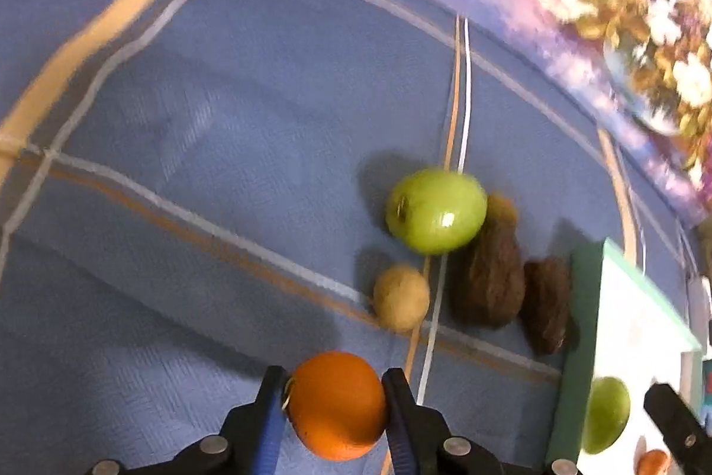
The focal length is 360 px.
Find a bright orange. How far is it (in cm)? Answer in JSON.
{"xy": [335, 394], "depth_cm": 10.1}
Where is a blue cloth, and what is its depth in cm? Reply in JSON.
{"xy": [200, 236], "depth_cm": 14.3}
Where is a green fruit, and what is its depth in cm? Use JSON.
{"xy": [437, 207], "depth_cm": 14.8}
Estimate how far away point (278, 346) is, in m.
0.143
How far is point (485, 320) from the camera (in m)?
0.157
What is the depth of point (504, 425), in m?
0.171
